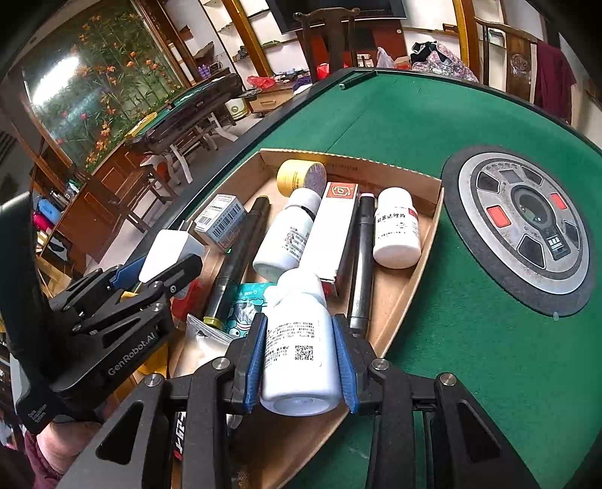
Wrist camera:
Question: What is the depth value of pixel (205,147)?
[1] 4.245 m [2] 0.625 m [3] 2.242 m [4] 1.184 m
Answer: 3

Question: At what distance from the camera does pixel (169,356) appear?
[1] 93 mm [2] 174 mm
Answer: 2

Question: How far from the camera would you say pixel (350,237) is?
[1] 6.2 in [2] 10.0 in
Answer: 1

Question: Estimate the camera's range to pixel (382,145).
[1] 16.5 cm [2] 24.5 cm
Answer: 2

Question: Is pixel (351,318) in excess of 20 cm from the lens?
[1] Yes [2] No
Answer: 2

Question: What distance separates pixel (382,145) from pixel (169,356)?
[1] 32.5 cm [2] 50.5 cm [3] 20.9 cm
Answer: 1

